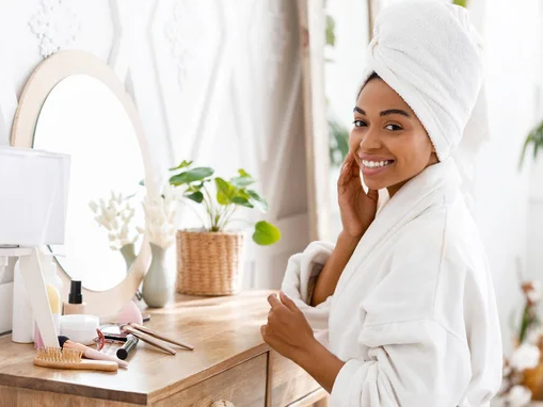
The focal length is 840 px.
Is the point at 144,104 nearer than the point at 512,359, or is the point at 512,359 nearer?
the point at 144,104

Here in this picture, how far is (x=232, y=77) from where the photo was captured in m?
2.93

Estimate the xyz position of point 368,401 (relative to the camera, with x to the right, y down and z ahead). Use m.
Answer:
(0.18, 0.36, 1.53)

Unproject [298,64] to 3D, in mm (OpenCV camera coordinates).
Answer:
(108, -562, 3388)

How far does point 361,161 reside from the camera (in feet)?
5.67

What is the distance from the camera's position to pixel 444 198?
168 centimetres

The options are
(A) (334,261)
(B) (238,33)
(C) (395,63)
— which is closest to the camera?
(C) (395,63)

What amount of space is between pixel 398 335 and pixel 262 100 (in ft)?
5.90

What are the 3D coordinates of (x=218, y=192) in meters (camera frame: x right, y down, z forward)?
(-0.16, -0.03, 2.52)

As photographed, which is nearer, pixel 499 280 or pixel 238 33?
pixel 238 33

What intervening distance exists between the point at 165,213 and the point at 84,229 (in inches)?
10.2

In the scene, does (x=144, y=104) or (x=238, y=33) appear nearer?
(x=144, y=104)

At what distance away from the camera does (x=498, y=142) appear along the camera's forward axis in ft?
13.8

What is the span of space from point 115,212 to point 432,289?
37.5 inches

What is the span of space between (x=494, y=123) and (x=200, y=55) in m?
1.96

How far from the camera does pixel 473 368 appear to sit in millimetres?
1598

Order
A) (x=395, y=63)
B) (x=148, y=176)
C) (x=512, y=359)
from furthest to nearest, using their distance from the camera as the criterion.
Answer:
(x=512, y=359) → (x=148, y=176) → (x=395, y=63)

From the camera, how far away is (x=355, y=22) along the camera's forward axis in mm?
3454

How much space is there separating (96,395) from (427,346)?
59 cm

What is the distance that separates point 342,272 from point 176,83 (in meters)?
1.07

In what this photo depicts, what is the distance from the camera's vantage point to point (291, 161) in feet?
11.1

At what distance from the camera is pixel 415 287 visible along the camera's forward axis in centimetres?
152

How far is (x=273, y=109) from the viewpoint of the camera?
325cm
